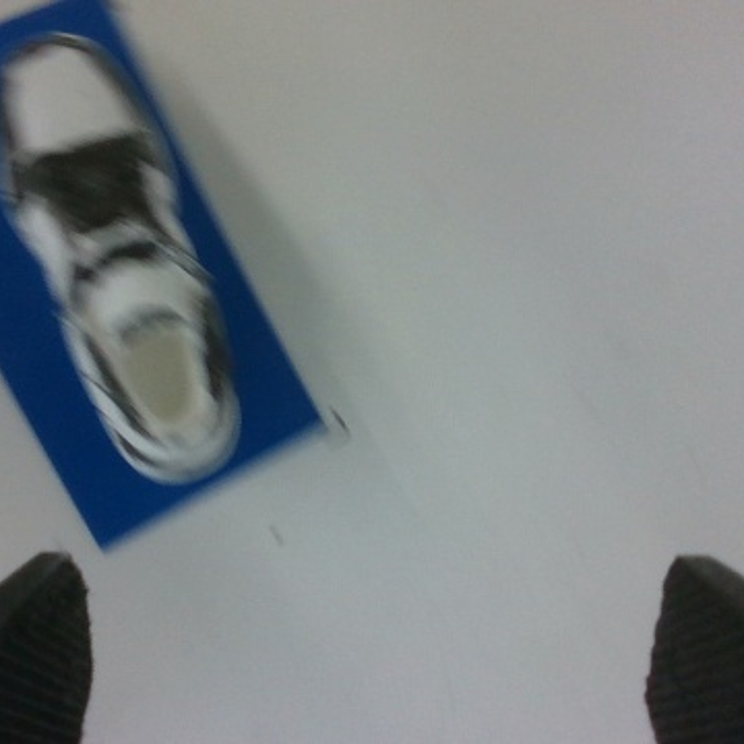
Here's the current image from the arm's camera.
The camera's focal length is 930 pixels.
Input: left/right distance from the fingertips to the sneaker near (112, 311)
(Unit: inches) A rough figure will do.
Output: 3 in to the left
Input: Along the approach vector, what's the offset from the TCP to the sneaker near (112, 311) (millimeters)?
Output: 188 mm
